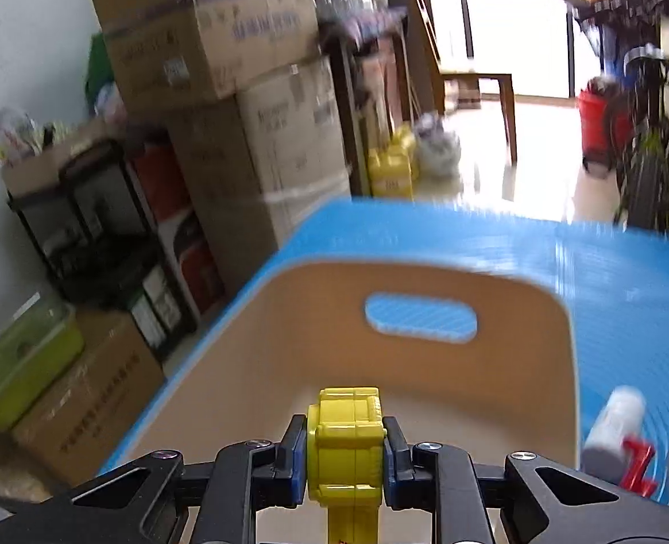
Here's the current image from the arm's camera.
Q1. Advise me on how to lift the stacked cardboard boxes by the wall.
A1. One at a time, top box first, supporting the bottom.

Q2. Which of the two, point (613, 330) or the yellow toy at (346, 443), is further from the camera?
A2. point (613, 330)

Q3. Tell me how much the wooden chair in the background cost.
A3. I can't tell what the chair cost from a photo.

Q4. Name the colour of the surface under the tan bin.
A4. The surface under the bin is blue.

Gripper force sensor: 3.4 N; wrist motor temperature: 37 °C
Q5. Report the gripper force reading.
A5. The gripper force reading is 3.4 N.

